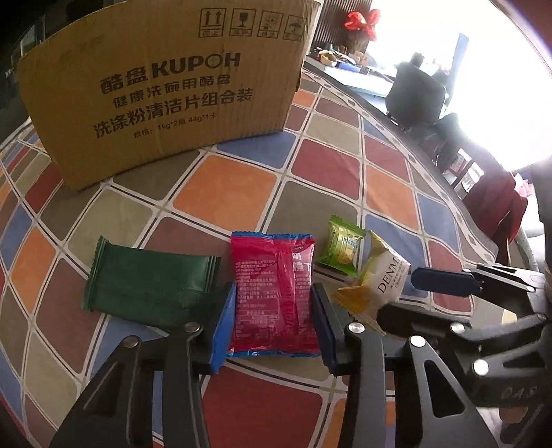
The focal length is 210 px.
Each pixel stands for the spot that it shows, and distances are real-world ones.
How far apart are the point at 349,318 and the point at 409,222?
15.1 centimetres

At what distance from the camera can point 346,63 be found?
160.9cm

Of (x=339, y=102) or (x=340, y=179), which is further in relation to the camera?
(x=339, y=102)

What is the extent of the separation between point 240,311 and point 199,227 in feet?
0.22

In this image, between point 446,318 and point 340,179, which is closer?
point 446,318

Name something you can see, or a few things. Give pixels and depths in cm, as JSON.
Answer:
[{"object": "red snack packet", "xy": [274, 293], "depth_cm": 11.4}]

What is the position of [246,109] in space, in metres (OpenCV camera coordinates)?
(-0.024, -0.109, 0.161)

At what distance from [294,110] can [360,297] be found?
241 mm

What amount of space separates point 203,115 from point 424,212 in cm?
24.4

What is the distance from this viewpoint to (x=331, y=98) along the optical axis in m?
0.30

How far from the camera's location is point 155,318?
0.10 m

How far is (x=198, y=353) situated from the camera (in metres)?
0.07

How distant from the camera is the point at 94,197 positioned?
0.14 metres

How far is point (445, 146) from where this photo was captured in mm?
377

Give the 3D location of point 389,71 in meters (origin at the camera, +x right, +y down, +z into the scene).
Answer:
(1.769, -2.477, 2.142)

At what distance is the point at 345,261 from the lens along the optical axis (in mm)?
134

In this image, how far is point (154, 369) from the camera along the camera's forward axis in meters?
0.06

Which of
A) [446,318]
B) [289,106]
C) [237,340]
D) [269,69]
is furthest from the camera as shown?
[289,106]
